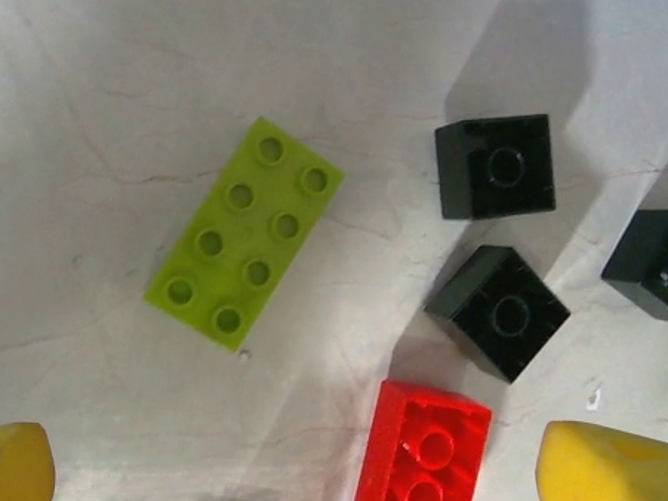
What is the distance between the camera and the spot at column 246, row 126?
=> Roughly 0.186 m from the viewpoint.
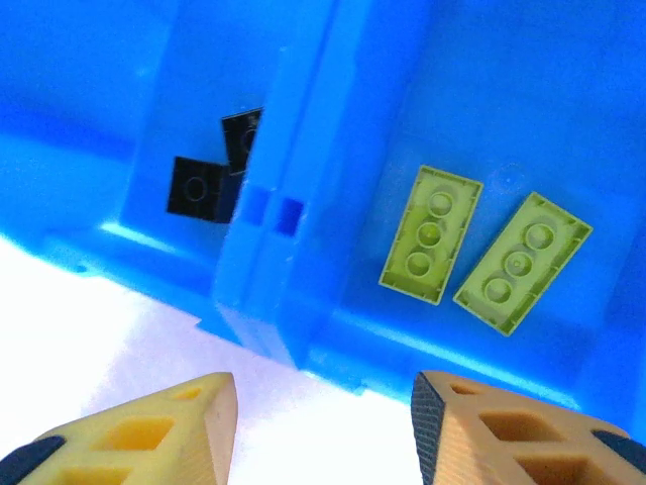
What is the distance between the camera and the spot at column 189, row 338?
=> Roughly 0.250 m from the viewpoint.
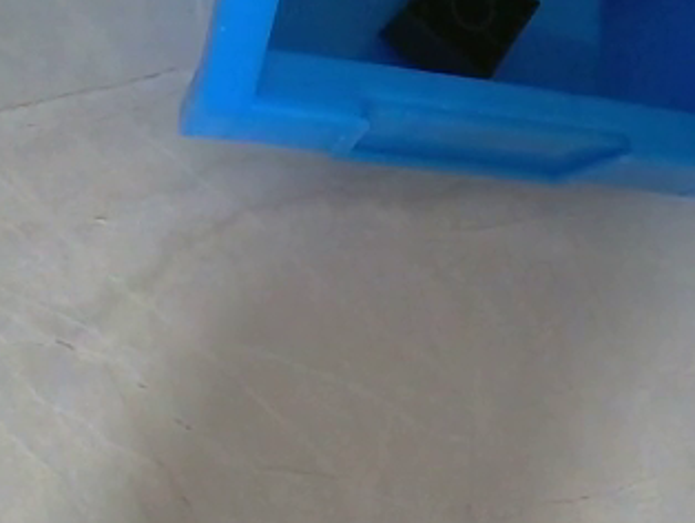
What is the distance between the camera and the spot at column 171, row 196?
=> Roughly 0.245 m from the viewpoint.
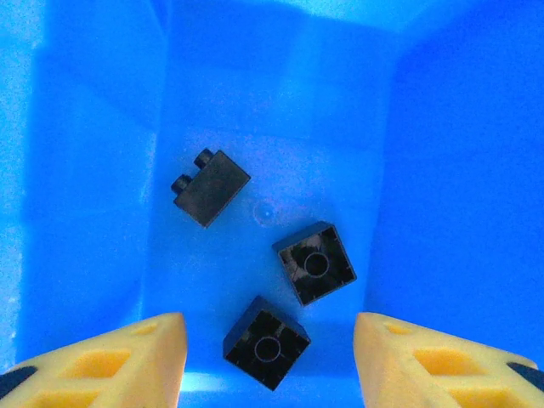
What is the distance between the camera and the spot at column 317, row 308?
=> Roughly 0.190 m from the viewpoint.
